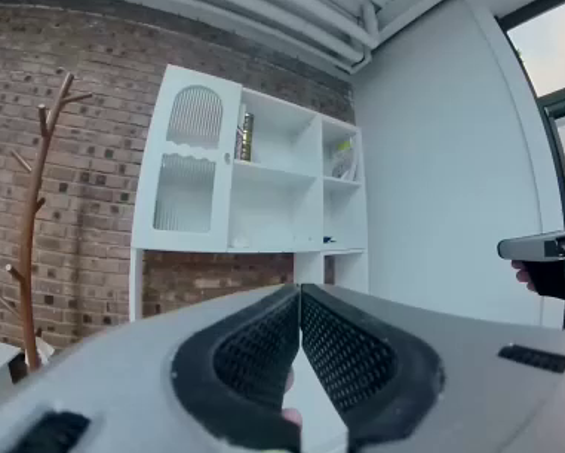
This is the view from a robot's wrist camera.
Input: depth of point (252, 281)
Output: The z-distance from the camera to point (252, 281) is 114.1cm.
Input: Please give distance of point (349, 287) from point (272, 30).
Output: Taking depth into account, point (349, 287) and point (272, 30) are 157.9cm apart.
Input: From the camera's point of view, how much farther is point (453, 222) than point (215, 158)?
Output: Along the optical axis, point (453, 222) is offset behind point (215, 158) by 27.3cm.
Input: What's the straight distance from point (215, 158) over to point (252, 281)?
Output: Between point (215, 158) and point (252, 281), the distance is 65.5cm.
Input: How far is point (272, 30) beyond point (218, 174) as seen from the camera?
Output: The difference in camera distance, point (272, 30) minus point (218, 174), is 30.0cm.
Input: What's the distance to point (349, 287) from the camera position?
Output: Point (349, 287) sits 117.2cm from the camera.
